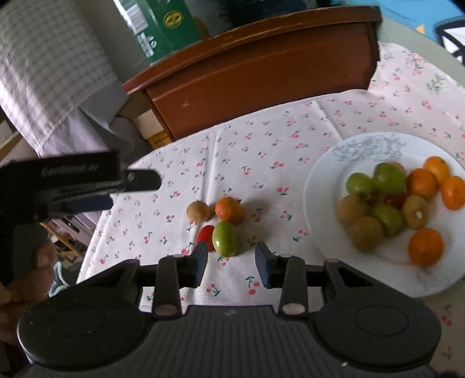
Input: In a left-right flipped copy of this picture, which side would the kiwi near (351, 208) be on relative to the green fruit near (223, 236), left or right?
Output: Left.
Input: In a horizontally flipped copy of this photo, which side of the green fruit near (223, 236) would the kiwi be on: right or left?
Output: Left.
Input: If each half of the frame held a separate inventory, which half's inventory, right or left, would contain the white plate near (357, 154)?
Output: Right.
